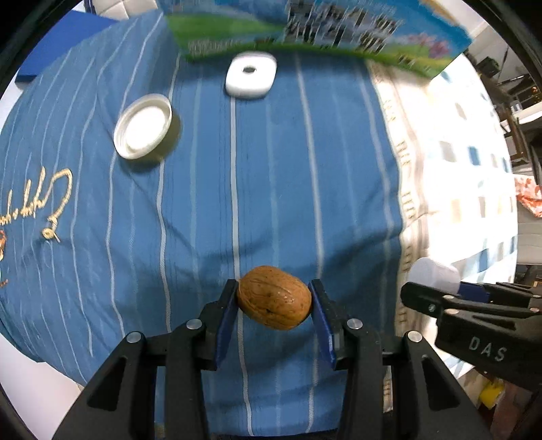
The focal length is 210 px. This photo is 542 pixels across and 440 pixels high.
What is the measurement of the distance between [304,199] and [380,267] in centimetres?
7.8

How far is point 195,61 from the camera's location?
0.444ft

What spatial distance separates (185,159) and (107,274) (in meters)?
0.12

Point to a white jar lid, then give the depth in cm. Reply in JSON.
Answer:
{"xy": [142, 126], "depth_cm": 13.0}

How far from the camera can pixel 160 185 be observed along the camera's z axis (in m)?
0.14

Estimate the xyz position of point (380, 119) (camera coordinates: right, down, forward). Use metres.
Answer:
(0.091, -0.093, 0.140)

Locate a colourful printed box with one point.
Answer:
(322, 30)

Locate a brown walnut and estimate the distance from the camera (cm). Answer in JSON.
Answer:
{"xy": [273, 297], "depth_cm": 9.0}

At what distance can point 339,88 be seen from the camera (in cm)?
13.9

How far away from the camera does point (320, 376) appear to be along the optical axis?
5.52 inches

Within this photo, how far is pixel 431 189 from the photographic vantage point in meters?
0.14

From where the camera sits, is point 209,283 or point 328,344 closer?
point 328,344

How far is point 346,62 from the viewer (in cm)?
13.8

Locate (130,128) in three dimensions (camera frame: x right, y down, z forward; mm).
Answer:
(-117, -83, 127)

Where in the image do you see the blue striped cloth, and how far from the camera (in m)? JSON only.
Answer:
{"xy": [271, 186], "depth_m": 0.139}

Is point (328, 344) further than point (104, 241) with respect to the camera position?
No

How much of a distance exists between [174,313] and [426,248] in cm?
21.3

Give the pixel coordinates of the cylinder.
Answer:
(435, 274)

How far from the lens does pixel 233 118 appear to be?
0.452ft

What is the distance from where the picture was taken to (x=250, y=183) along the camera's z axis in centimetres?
13.9

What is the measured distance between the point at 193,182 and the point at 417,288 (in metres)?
0.17
